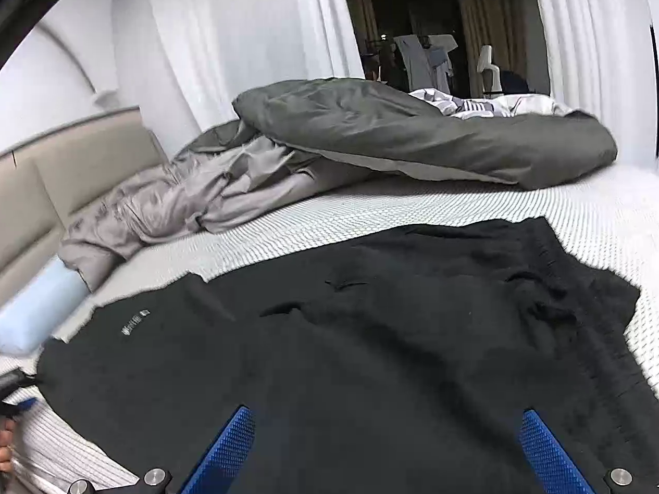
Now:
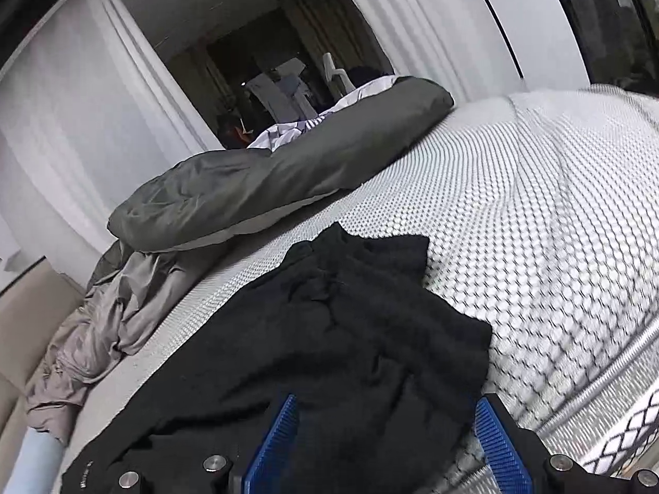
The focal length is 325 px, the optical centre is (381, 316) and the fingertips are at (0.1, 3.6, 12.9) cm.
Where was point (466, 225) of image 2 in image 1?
[651, 289]
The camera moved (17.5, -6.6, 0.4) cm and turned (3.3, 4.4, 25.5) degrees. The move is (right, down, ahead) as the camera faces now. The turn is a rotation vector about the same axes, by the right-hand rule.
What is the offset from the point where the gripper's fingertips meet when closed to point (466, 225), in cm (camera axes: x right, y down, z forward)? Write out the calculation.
In image 1: (651, 289)
Lens distortion: too large to triangulate
Depth by eye ~ 31.2 cm
Right of the camera ~ 8.6 cm
Down from the camera ~ -9.2 cm
Offset = (right, down, depth) - fingertips = (8.6, -9.2, 31.2) - (0.1, 3.6, 12.9) = (8.5, -12.8, 18.3) cm
Between the fingers? no
